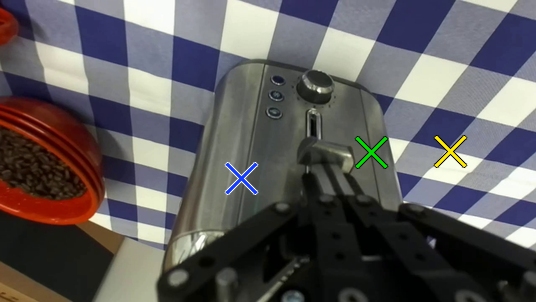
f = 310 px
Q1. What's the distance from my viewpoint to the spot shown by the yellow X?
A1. 0.315 m

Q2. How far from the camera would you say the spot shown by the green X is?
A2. 0.212 m

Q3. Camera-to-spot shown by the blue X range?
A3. 0.176 m

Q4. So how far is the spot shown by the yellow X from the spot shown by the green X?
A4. 0.156 m

